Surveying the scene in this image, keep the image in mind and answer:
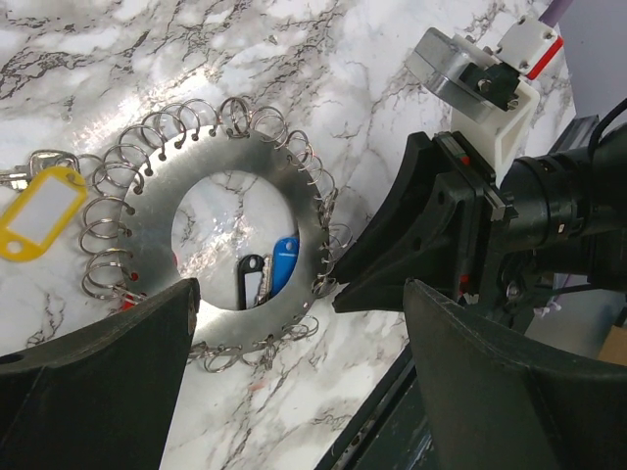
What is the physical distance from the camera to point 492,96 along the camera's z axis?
0.567 ft

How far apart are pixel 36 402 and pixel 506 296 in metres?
0.477

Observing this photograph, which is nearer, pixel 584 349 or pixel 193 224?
pixel 193 224

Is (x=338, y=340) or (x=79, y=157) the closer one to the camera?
(x=79, y=157)

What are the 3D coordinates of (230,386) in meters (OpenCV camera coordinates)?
(-0.054, 0.093, 0.243)

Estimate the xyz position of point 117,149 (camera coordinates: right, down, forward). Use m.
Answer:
(-0.104, -0.047, 0.198)

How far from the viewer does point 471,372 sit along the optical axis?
0.281 ft

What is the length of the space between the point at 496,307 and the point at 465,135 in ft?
0.977

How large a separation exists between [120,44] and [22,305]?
13.8 centimetres

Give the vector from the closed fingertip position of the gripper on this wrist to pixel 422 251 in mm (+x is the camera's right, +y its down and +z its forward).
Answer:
(67, -12, 69)

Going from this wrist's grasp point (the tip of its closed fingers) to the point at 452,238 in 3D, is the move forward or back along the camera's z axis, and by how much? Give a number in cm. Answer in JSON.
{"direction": "forward", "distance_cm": 6.6}

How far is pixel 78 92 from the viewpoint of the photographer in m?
0.187

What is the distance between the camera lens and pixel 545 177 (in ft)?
0.724

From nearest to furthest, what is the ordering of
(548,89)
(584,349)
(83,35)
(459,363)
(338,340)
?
(459,363) → (83,35) → (338,340) → (548,89) → (584,349)

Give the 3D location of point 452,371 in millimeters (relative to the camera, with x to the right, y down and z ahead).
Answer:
(35, 34, 99)

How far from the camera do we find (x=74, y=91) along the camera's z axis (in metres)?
0.186

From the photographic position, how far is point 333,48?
0.941 feet

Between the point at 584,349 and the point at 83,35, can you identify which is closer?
the point at 83,35

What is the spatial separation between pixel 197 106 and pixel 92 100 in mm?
55

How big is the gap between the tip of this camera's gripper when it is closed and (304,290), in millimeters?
121

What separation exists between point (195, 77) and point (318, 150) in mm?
98

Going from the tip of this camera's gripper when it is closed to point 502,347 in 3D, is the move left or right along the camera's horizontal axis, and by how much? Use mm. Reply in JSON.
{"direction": "right", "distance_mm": 46}

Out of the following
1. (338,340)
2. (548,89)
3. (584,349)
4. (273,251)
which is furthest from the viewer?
(584,349)

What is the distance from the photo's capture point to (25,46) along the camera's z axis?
6.84 inches

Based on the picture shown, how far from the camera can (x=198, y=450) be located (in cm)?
23.1

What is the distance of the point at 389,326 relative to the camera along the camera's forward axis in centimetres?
33.7

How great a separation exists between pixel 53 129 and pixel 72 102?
1.6 centimetres
